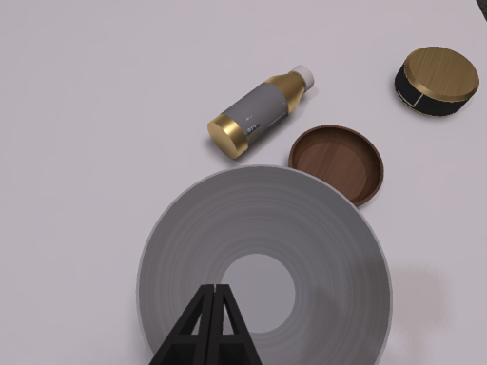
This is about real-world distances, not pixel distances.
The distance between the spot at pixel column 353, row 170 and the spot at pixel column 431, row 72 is 15 centimeters.
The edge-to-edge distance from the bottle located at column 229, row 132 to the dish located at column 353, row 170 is 3 centimeters.
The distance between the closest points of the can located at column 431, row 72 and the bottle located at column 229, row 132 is 11 centimeters.
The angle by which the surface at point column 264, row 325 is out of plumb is 90°.
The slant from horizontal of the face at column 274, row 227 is 57°.
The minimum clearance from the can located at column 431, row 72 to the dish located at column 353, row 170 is 9 centimeters.
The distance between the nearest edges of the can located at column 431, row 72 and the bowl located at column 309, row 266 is 20 centimeters.
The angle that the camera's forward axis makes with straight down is 26°.
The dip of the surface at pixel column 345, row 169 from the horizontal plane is 0°.
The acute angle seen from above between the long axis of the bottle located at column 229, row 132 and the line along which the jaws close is 44°.
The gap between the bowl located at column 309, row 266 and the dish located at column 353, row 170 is 4 centimeters.
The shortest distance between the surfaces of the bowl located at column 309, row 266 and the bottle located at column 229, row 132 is 7 centimeters.
